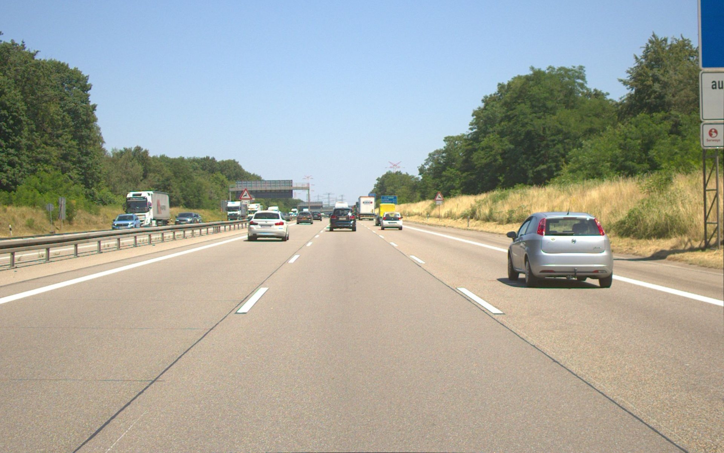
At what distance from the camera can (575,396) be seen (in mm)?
10549

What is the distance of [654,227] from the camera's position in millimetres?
49496

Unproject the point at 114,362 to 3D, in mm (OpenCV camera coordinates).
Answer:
(-2397, 1371, 12640)

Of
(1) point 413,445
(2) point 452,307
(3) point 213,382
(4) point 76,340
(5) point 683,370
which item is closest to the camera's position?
(1) point 413,445

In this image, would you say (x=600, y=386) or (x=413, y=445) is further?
(x=600, y=386)

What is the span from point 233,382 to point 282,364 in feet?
4.11

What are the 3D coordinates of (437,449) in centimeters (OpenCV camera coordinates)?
(50, 145, 830)

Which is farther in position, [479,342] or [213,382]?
[479,342]

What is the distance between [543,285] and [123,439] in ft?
57.8

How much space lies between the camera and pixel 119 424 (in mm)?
9235

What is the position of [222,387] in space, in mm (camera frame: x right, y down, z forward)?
(-1172, 1407, 11031)

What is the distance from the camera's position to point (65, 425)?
9.11 m

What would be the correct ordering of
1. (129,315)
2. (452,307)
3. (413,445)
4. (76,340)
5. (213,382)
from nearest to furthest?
(413,445), (213,382), (76,340), (129,315), (452,307)

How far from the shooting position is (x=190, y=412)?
32.0 ft

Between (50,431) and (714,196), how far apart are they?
3852cm

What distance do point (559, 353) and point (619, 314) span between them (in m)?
5.36

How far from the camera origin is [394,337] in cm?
1531

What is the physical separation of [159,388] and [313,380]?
1.38 meters

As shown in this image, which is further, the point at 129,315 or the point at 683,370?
the point at 129,315

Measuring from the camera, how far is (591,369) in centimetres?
1226

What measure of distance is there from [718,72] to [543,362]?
91.3 feet

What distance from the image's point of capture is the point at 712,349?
46.3 feet

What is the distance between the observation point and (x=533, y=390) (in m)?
10.9
